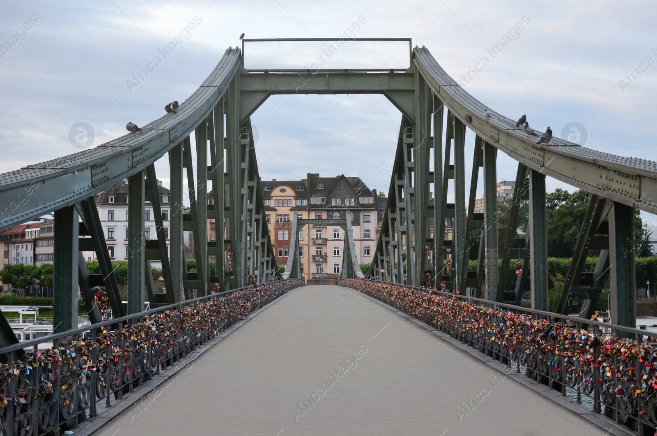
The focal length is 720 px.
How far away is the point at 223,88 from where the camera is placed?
691 inches

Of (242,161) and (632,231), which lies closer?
(632,231)

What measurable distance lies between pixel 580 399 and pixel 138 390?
15.9ft

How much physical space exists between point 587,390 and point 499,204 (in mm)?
70179

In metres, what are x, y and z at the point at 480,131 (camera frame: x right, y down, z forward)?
(2.51, -1.42, 11.80)

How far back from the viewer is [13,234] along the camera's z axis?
255 ft

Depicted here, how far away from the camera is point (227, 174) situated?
20.8 m

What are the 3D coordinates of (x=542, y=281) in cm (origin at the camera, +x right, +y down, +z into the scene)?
(268, 80, 899)

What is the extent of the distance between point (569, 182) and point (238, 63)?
14.4 m

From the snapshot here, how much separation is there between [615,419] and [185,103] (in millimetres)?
10570

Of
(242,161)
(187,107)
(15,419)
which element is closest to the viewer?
(15,419)

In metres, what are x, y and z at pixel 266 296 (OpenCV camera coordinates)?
(-2.36, 2.98, 27.12)

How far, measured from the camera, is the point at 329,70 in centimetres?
2106

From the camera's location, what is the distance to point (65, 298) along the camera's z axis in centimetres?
684

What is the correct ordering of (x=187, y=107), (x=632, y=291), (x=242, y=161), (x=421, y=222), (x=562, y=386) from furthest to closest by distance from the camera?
(x=242, y=161) > (x=421, y=222) > (x=187, y=107) > (x=562, y=386) > (x=632, y=291)

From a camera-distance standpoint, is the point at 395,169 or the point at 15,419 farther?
the point at 395,169

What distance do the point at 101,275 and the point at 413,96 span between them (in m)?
14.5

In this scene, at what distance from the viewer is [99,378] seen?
22.4 feet

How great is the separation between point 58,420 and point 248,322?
506 inches

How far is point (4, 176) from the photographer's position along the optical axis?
18.8 feet

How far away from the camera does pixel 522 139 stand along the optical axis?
9297 millimetres

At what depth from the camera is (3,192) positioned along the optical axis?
5.31 m

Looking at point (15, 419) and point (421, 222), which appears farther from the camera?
point (421, 222)
